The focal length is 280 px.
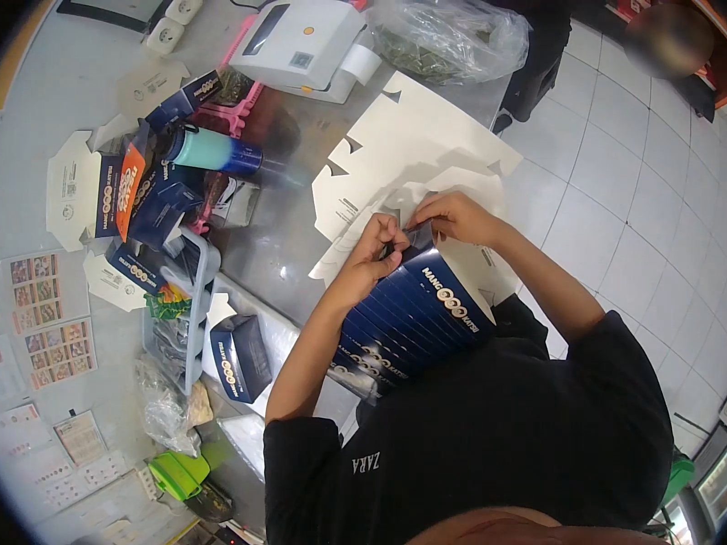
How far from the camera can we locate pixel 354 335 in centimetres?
38.3

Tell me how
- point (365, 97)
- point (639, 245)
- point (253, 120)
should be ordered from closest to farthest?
point (365, 97) → point (253, 120) → point (639, 245)

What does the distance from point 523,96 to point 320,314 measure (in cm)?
129.4

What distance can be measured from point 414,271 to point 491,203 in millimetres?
1077

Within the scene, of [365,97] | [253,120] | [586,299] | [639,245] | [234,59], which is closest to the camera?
[586,299]

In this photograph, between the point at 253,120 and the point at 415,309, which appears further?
the point at 253,120

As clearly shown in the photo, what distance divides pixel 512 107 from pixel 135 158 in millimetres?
1431

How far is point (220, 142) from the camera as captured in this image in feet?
1.518

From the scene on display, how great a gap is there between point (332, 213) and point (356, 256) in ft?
0.734

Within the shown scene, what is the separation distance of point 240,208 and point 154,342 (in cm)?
62.0

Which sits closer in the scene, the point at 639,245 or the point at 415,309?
the point at 415,309

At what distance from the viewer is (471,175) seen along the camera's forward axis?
37.3 cm

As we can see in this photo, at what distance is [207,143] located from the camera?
1.413 ft

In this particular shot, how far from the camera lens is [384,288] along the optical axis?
34.8cm

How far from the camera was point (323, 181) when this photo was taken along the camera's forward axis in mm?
523

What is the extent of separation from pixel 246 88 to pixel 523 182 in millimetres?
1219

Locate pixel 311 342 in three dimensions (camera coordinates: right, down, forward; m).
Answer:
(-0.066, 0.088, 0.342)

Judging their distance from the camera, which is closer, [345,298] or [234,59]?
[345,298]

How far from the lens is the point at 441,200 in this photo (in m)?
0.362

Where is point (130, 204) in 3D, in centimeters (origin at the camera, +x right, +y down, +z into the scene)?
(-44.2, -12.7, 37.8)

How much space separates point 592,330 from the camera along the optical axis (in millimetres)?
271

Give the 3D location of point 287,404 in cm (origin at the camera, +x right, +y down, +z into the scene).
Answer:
(-10.5, 17.8, 34.0)

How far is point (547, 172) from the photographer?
42.73 inches
